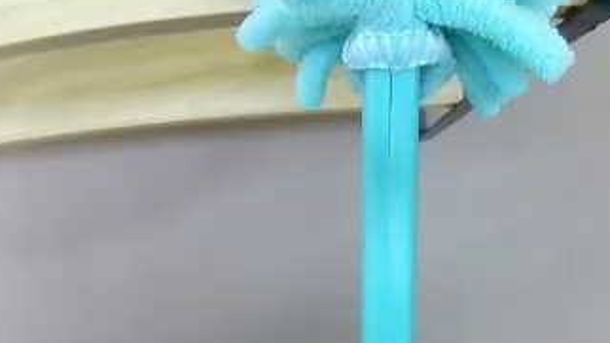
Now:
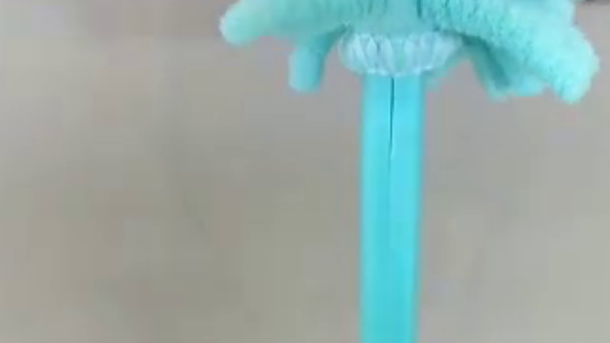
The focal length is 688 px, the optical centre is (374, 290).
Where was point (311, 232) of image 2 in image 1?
out of view
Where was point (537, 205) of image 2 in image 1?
out of view
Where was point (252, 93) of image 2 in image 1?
[106, 303]
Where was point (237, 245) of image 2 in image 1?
out of view
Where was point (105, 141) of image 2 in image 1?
out of view
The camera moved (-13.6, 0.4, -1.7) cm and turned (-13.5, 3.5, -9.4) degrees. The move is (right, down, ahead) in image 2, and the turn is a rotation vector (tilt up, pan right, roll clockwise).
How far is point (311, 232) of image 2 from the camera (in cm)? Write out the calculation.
In image 1: out of view, so can't triangulate
Depth by eye ≈ 53.6 cm
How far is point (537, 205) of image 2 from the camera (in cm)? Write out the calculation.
In image 1: out of view, so can't triangulate
Depth by eye ≈ 54.9 cm
